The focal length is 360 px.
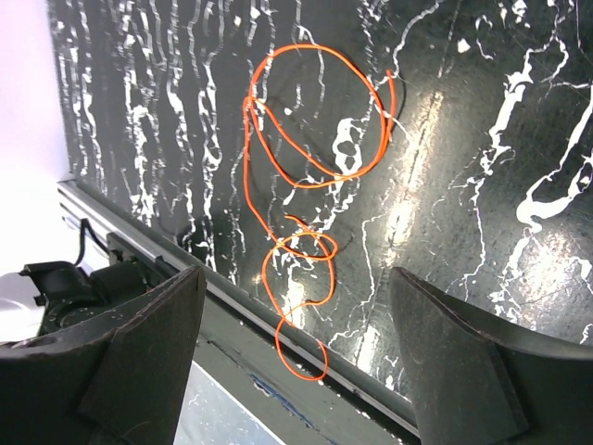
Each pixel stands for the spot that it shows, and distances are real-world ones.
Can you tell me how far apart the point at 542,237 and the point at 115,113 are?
0.490 metres

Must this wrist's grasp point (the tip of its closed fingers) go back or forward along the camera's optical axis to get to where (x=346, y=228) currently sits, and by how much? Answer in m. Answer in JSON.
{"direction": "forward", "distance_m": 0.137}

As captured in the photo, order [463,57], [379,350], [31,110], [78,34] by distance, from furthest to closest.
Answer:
1. [31,110]
2. [78,34]
3. [379,350]
4. [463,57]

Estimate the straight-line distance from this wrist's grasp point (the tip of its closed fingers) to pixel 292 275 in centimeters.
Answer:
19.3

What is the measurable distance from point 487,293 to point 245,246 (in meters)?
0.228

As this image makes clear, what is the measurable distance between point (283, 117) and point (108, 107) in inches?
12.20

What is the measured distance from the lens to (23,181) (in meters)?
0.637

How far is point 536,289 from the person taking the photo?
21.1 centimetres

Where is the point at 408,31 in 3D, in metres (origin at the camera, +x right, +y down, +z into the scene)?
(0.066, -0.119, 0.219)

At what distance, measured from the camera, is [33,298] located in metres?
0.394

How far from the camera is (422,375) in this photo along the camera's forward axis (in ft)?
0.357

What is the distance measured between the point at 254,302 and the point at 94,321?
310 mm

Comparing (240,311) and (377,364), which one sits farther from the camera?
(240,311)

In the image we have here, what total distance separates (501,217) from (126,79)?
432 millimetres

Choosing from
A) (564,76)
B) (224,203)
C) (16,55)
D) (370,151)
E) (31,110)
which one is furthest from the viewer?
(31,110)

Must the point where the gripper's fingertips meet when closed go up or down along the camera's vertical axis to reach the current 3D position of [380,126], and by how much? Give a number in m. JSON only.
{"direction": "up", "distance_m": 0.087}

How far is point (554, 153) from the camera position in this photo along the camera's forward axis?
18.9 centimetres

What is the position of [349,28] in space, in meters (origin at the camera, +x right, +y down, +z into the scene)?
(0.033, -0.133, 0.242)

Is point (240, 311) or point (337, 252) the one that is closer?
point (337, 252)

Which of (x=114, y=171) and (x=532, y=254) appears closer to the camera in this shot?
(x=532, y=254)

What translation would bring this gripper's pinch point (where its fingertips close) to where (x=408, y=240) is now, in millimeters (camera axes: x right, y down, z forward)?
(78, -9, 107)

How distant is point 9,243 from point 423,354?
79.8 centimetres

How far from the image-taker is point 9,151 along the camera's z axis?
604 millimetres

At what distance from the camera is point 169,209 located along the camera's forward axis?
44.9cm

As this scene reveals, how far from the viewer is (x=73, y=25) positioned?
48.3cm

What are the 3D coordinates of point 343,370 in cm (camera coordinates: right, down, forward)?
(4.0, 13.4, 33.8)

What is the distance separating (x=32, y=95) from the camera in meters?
0.596
